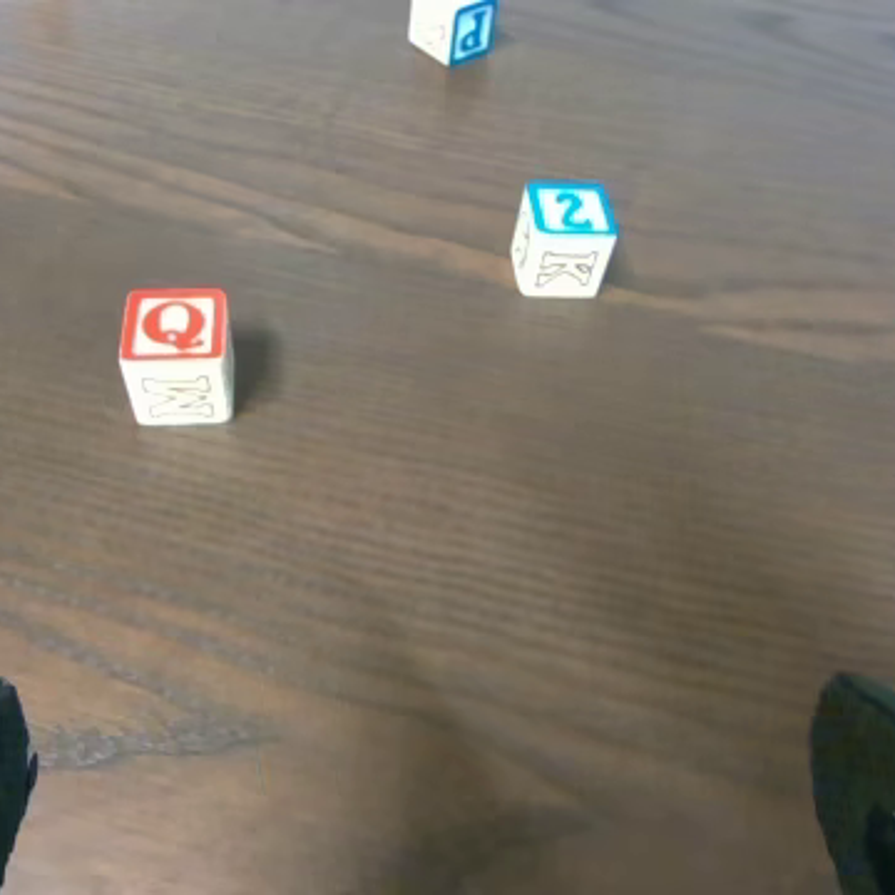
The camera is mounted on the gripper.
**How wide does the hand have to open to take the cube at (175, 356)? I need it in centimetres.**
3

**Say the depth of the cube at (175, 356). I need it in centimetres.**
23

